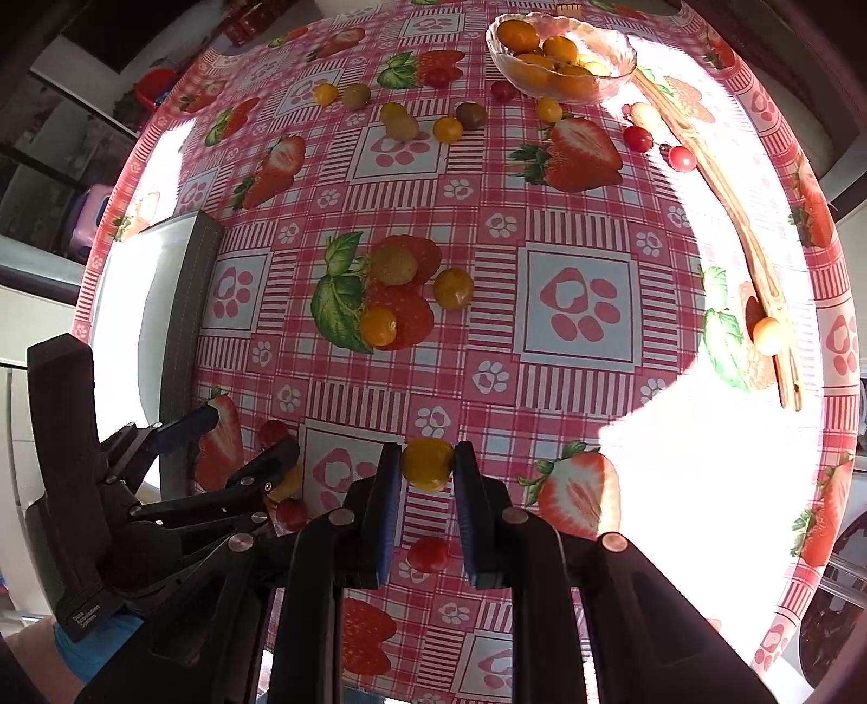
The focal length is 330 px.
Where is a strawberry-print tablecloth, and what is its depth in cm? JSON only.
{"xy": [574, 228], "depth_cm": 17.7}
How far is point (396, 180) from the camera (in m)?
0.21
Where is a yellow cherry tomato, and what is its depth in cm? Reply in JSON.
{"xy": [427, 464], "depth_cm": 11.3}
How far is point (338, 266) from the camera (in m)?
0.21
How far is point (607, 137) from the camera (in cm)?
17.7
